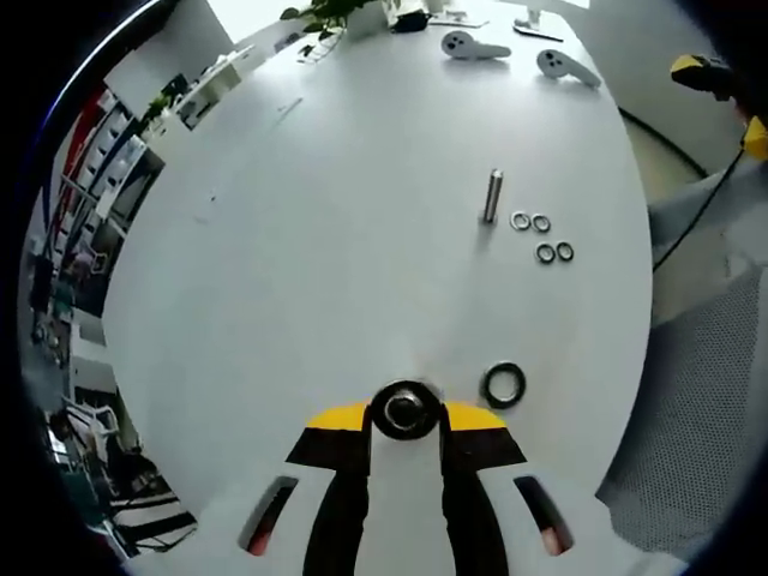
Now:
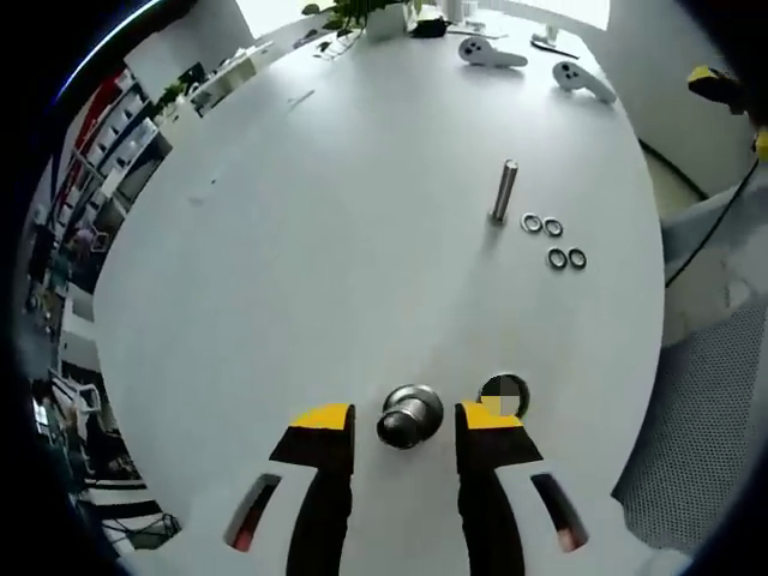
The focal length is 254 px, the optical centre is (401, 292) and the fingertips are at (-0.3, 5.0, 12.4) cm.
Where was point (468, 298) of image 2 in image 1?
[466, 296]
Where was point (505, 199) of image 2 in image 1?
[494, 204]
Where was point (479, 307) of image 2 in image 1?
[476, 304]
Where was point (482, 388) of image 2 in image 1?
[482, 377]
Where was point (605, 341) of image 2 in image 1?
[592, 328]
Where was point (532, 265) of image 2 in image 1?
[522, 261]
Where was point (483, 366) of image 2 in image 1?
[482, 358]
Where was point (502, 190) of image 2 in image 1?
[490, 196]
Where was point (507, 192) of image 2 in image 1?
[494, 198]
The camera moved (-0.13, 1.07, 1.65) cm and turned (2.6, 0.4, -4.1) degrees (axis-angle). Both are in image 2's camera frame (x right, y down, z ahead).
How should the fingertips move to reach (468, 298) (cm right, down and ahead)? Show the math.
Match in image 1: (466, 296)
Lens distortion: small
Corrected for the turn = (466, 296) rotated by (-2.6, -0.4, 4.1) degrees = (463, 312)
Parallax in y = 312 − 298 = 14 px
Pixels from centre = 312 − 292 = 20 px
Depth = (focal length × move down − pixels from centre × move ahead) ÷ parallax = (254 × 1.07 − 20 × 1.65) ÷ 14 = (271.78 − 33) ÷ 14 = 238.78 ÷ 14 = 17.1 cm
Right of the camera = (x − centre x) × depth ÷ focal length = (468 − 401) × 17.1 ÷ 254 = 4.5 cm
Down from the camera = (y − centre y) × depth ÷ focal length = (298 − 292) × 17.1 ÷ 254 = 0.4 cm
From the fingertips = (right, down, depth) − fingertips = (4.5, 0.4, 17.1) − (-0.3, 5.0, 12.4) = (4.8, -4.6, 4.7) cm
Between the fingers? no
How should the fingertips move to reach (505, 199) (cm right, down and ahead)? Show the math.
Match in image 1: (494, 204)
Lens distortion: large, but it has little effect on this depth
Corrected for the turn = (494, 204) rotated by (-2.6, -0.4, 4.1) degrees = (496, 224)
Parallax in y = 224 − 199 = 25 px
Pixels from centre = 224 − 292 = -68 px
Depth = (focal length × move down − pixels from centre × move ahead) ÷ parallax = (254 × 1.07 − (-68) × 1.65) ÷ 25 = (271.78 − (-112.2)) ÷ 25 = 383.98 ÷ 25 = 15.4 cm
Right of the camera ≈ 7.0 cm
Down from the camera ≈ -6.3 cm
From the fingertips = (right, down, depth) − fingertips = (7.0, -6.3, 15.4) − (-0.3, 5.0, 12.4) = (7.3, -11.3, 3.0) cm
Between the fingers? no
